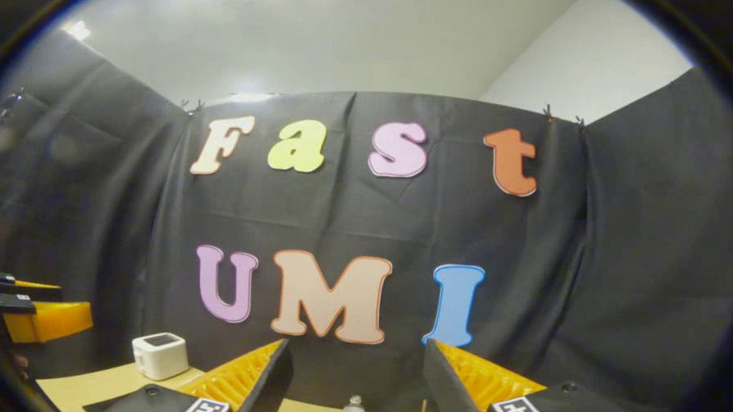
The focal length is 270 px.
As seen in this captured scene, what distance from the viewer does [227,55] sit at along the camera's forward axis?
155.3 cm

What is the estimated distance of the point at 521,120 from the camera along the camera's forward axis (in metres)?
0.85

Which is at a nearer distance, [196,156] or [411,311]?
[411,311]

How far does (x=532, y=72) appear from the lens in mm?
1203

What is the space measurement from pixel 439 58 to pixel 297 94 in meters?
1.26

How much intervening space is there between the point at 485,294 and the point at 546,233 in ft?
1.03

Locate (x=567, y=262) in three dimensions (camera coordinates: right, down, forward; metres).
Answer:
(0.688, 0.192, 0.682)

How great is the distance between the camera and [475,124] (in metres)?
0.86

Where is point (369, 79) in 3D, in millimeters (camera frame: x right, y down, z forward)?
(28, -1201, 1961)

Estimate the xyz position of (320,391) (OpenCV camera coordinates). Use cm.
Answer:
(-15.7, 70.1, 66.5)

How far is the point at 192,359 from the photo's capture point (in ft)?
2.27

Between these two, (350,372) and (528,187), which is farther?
(528,187)

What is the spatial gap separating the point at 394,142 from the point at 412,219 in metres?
0.30

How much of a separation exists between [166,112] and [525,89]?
1978mm

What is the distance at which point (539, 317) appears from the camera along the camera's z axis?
2.151 feet

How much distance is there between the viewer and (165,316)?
752 mm

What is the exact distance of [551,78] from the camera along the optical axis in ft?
3.36

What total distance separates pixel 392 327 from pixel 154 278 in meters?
0.99

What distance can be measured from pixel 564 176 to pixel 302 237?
957 mm

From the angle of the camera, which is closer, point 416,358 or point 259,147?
point 416,358

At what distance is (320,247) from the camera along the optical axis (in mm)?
786
